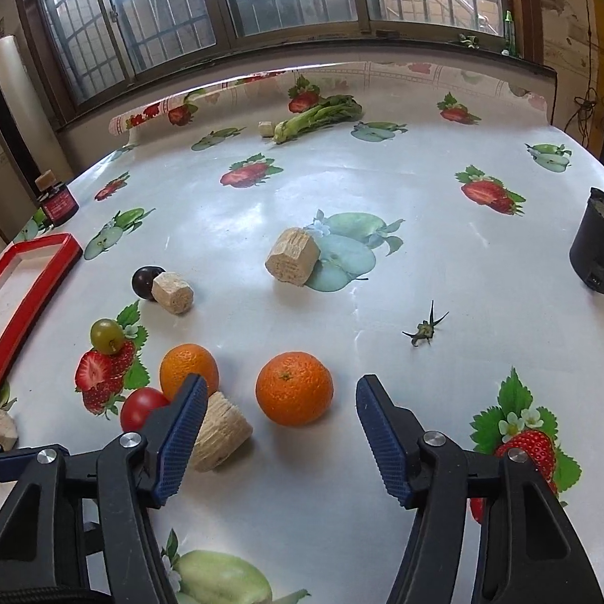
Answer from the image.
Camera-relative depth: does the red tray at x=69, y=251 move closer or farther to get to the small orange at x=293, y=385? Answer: Closer
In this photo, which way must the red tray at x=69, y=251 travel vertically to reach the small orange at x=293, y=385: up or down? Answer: Down
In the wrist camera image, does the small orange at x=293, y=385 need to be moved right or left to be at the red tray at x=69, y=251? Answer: Left
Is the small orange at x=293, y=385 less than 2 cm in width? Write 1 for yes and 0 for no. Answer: 0
